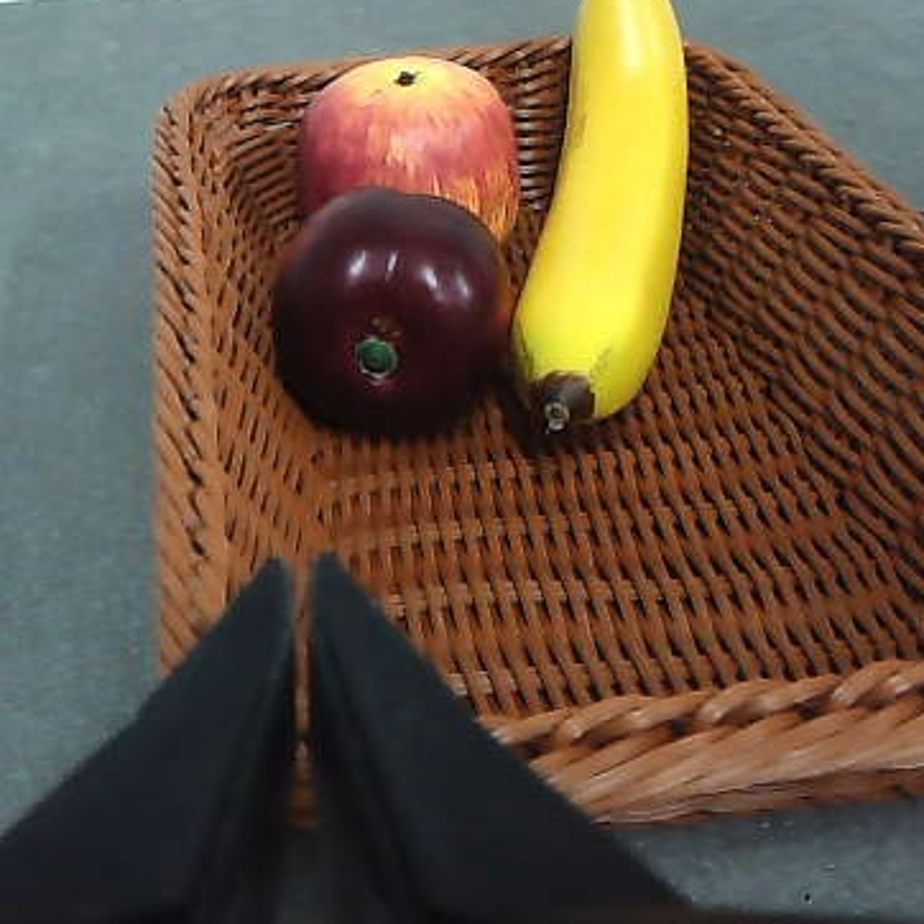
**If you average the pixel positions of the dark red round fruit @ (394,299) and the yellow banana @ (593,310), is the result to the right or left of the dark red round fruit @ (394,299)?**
right

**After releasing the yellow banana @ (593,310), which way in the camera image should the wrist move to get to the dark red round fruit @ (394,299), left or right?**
left

